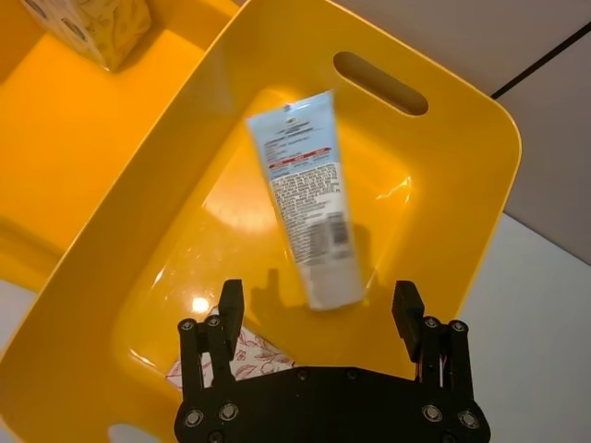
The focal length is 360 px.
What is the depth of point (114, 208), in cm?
20.9
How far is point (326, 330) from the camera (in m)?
0.321
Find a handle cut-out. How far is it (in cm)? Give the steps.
Position in the image: (352, 66)
Edges: (334, 56), (426, 111)
Apparent size = √((426 - 334)² + (111 - 56)²) = 107 px
Physical size ≈ 8.2 cm
Depth = focal length · physical size / apparent size = 360 · 8.2 / 107 = 27.6 cm
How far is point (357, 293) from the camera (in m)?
0.294
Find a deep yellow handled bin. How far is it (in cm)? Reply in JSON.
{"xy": [186, 221], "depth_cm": 31.1}
